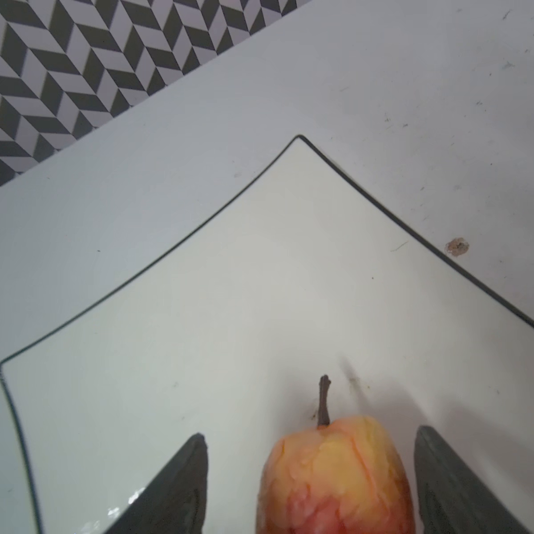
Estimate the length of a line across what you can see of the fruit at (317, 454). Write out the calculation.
Physical size ≈ 3.7 cm
Edge pixels: (270, 454), (398, 454)
Size in pixels = 398 − 270 = 128 px
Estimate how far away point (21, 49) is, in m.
0.289
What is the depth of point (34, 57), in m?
0.296
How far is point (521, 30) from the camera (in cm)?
24.2
